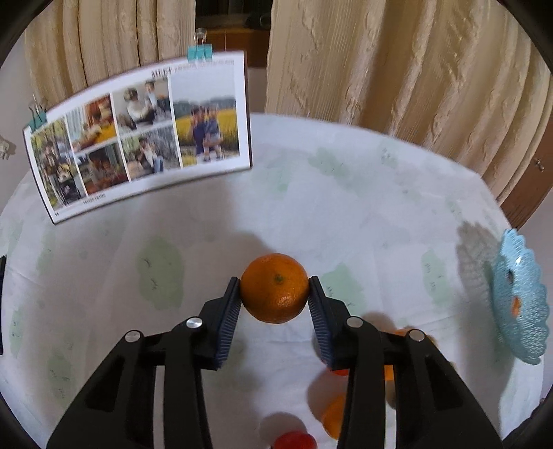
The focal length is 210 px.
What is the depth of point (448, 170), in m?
0.320
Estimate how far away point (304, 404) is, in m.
0.111
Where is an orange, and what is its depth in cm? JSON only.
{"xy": [273, 283], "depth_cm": 10.6}
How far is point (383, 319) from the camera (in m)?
0.152
